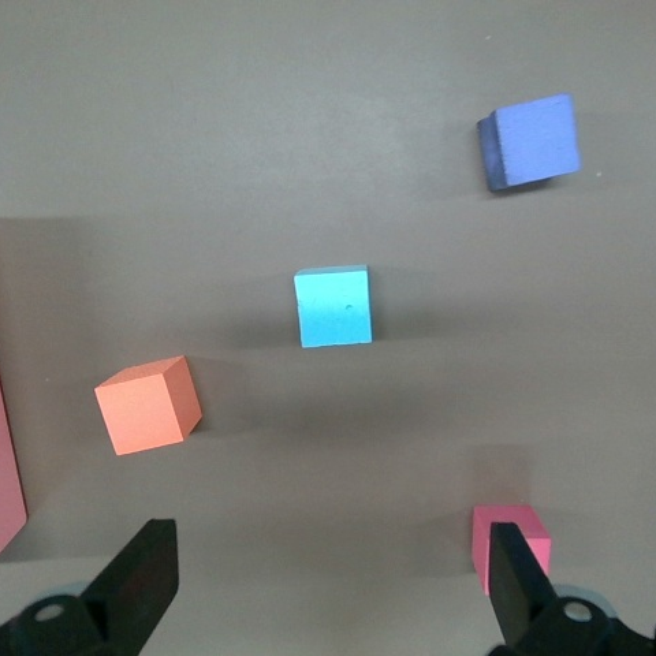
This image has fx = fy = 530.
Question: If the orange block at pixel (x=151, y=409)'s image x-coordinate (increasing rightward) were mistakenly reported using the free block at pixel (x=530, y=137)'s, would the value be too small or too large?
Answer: Too large

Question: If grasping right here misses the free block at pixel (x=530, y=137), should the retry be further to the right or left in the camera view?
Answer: Right

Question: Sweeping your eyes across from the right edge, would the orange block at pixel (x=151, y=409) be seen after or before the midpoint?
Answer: After

